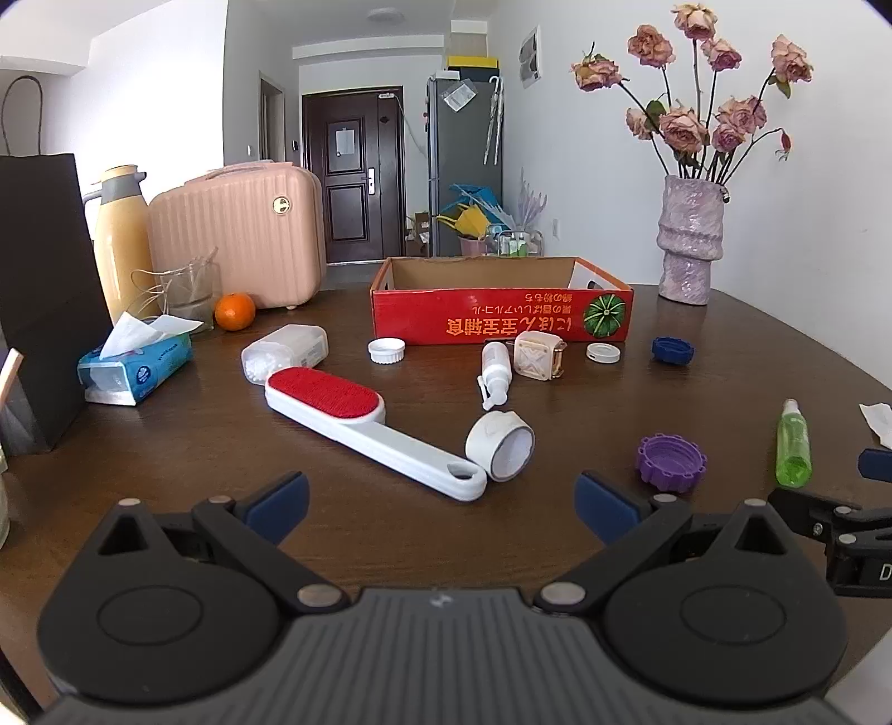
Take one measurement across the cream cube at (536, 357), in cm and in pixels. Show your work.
True size ~ 4.8 cm
Edges: (533, 378), (542, 332)
Apparent size = sqrt((542 - 533)**2 + (378 - 332)**2) = 47 px
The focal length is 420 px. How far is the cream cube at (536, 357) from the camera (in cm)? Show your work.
Distance from the camera = focal length * true size / apparent size = 420 * 4.8 / 47 = 42.9 cm
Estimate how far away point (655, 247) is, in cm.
111.9
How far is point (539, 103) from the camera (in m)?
1.924
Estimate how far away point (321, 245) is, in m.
0.672
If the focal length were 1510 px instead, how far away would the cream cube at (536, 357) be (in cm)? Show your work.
Distance from the camera = focal length * true size / apparent size = 1510 * 4.8 / 47 = 154.2 cm
